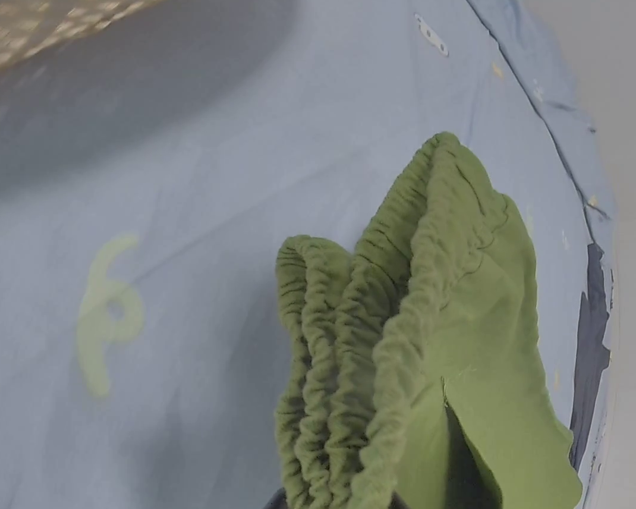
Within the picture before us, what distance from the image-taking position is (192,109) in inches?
4.74

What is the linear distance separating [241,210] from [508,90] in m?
0.476

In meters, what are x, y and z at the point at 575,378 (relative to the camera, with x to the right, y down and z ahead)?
(0.479, 0.205, 0.427)

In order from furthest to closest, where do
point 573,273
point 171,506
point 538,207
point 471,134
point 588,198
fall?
point 588,198 → point 573,273 → point 538,207 → point 471,134 → point 171,506

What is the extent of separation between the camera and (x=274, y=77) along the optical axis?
0.147m

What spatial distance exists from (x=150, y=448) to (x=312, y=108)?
16.7 centimetres

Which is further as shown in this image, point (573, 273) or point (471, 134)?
point (573, 273)

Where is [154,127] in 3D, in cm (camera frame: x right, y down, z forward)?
(-6.2, -5.1, 11.0)

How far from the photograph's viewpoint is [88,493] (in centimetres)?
6.8

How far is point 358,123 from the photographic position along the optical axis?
0.574 ft

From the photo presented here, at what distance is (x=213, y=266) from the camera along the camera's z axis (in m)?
0.113

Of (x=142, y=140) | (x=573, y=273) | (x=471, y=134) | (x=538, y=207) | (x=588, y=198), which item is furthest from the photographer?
(x=588, y=198)

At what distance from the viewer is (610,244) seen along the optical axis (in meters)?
0.690

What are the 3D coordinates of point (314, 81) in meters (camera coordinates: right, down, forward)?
(-0.002, -0.094, 0.162)

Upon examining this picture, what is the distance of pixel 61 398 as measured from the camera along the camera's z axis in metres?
0.074

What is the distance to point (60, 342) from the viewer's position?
0.078m

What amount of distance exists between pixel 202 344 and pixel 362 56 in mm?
200

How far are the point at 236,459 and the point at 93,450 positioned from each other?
0.053 m

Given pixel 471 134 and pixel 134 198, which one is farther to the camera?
pixel 471 134

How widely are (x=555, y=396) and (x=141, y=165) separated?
0.522 meters

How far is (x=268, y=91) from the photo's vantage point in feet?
0.473

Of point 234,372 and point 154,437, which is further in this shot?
point 234,372

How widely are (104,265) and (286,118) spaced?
4.04 inches
